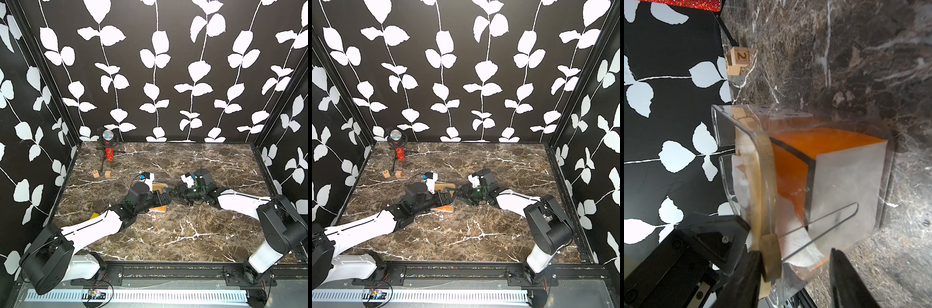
How far are the surface at column 855, row 99 and the surface at column 920, row 78 from each other?
A) 2.6 cm
B) 5.3 cm

B)

Please give distance of the surface at column 838, row 285 from the surface at column 682, row 204.
A) 38.7 cm
B) 118.7 cm
C) 67.7 cm

C)

If I'm looking through this camera, how far away is the surface at column 682, row 204?
A) 29.7 cm
B) 63.4 cm
C) 135.6 cm
D) 13.9 cm

B)

Depth reading at the surface at column 898, row 263?
A) 8.4 cm
B) 14.0 cm
C) 39.3 cm
D) 23.5 cm

B)

how far the surface at column 866, row 17 from the surface at column 774, row 13
A) 31.0 cm
B) 16.7 cm
C) 57.5 cm

B)

the camera and the surface at column 838, row 285 less than 5 cm apart?
A) Yes
B) No

B)

Please tell me whether the surface at column 855, row 99 or the surface at column 774, row 13 is farther from the camera.
A) the surface at column 855, row 99
B) the surface at column 774, row 13

B)

Distance of the surface at column 920, row 78 from camera < 5 cm?
A) Yes
B) No

B)

